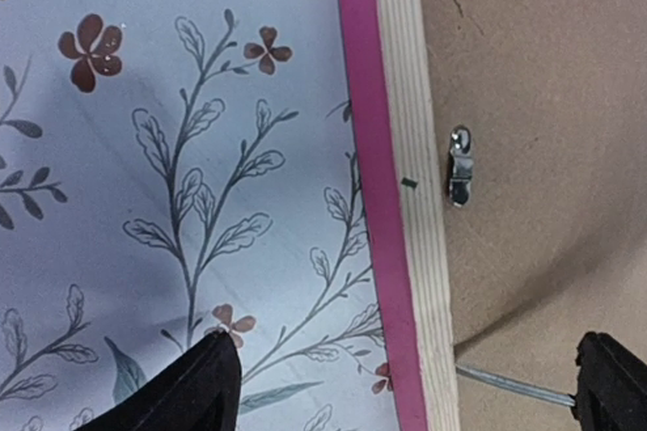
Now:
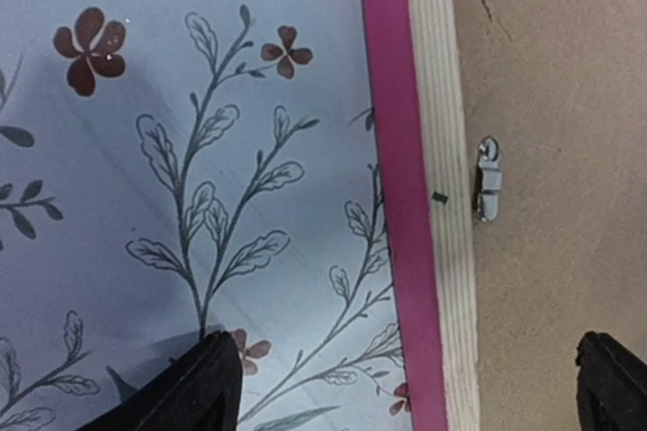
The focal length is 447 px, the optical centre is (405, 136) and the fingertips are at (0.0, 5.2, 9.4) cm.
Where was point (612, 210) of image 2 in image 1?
[595, 199]
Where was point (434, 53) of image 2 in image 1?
[401, 48]
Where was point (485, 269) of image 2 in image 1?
[460, 252]
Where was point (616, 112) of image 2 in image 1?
[597, 103]
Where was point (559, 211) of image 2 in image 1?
[537, 198]
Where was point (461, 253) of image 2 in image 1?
[432, 236]
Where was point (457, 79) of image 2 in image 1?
[425, 72]
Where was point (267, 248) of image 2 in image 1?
[251, 229]
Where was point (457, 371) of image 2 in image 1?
[433, 350]
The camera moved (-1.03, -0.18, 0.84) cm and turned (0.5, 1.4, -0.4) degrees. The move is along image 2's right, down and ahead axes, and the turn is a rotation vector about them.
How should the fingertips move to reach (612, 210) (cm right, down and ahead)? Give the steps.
Match in image 1: (595, 199)
Lens distortion: too large to triangulate
Depth by eye ≈ 18.1 cm
Right of the camera ≈ 9.1 cm
Down from the camera ≈ 3.2 cm
Offset = (right, down, depth) - fingertips = (9.1, 3.2, 18.1) - (0.0, 5.2, 9.4) = (9.1, -2.0, 8.7) cm
If I closed now, would that point be between the fingertips? no
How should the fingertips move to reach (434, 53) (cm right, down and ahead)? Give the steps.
Match in image 1: (401, 48)
Lens distortion: small
With the camera's turn undone = (401, 48) rotated by (-0.5, -1.4, 0.4) degrees = (391, 52)
Parallax in x = 391 - 434 = -43 px
Pixels from centre = 391 - 405 = -14 px
Depth = (focal length * move right - pixels from centre * move ahead) / parallax = (447 * (-1.03) - (-14) * 0.84) / (-43) = (-460.41 - (-11.76)) / (-43) = -448.65 / (-43) = 10.4 cm
Right of the camera = (x - centre x) * depth / focal length = (434 - 405) * 10.4 / 447 = 0.7 cm
Down from the camera = (y - centre y) * depth / focal length = (53 - 136) * 10.4 / 447 = -1.9 cm
Offset = (right, down, depth) - fingertips = (0.7, -1.9, 10.4) - (0.0, 5.2, 9.4) = (0.7, -7.1, 1.0) cm
If I closed now, would that point be between the fingertips? no
